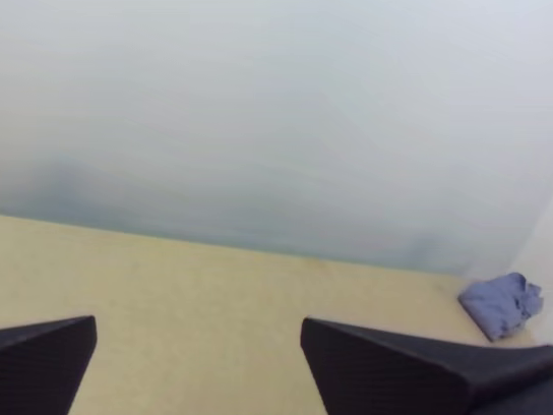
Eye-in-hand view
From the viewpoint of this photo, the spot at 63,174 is 20.4 inches away.
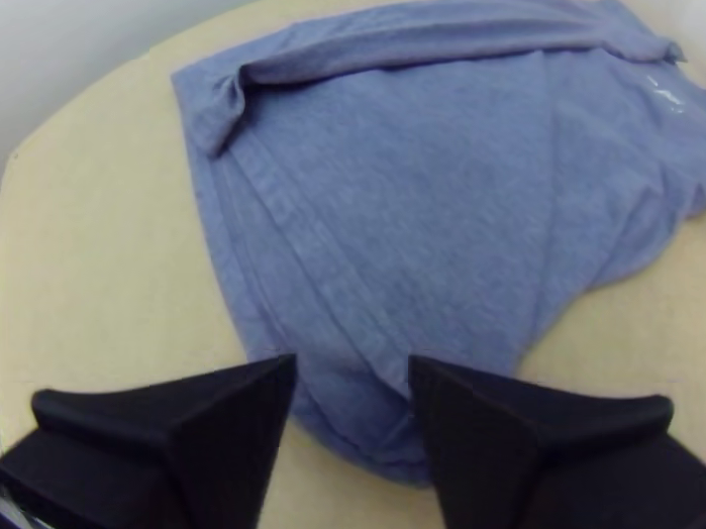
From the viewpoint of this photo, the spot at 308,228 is 6.9 inches away.
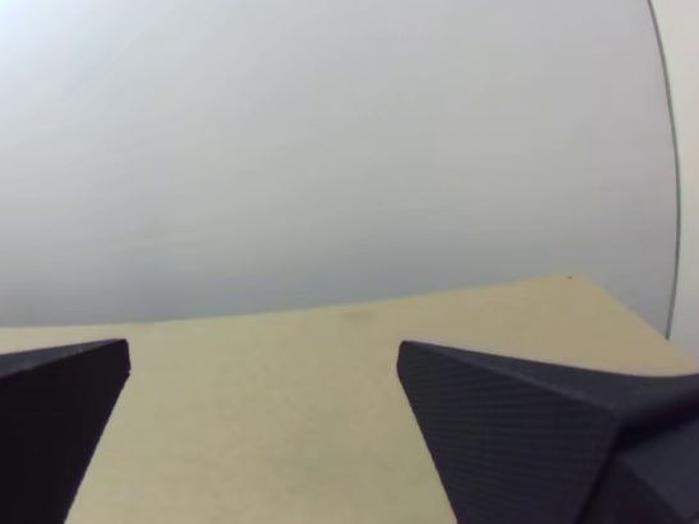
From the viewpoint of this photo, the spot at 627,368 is 12.5 inches away.
